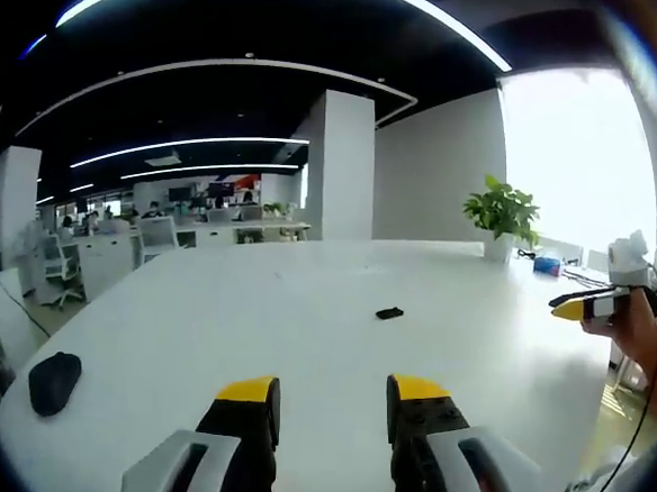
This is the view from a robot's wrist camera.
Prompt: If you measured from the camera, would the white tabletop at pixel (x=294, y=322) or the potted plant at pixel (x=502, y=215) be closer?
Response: The white tabletop

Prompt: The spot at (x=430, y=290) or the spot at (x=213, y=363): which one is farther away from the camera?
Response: The spot at (x=430, y=290)

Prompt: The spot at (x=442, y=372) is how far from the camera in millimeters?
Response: 204 millimetres

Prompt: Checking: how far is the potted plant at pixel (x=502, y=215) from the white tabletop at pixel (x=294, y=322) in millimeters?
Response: 912 millimetres

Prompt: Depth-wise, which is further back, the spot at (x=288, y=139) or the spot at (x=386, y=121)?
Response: The spot at (x=288, y=139)

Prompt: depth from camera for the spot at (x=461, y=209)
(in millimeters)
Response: 2426 millimetres

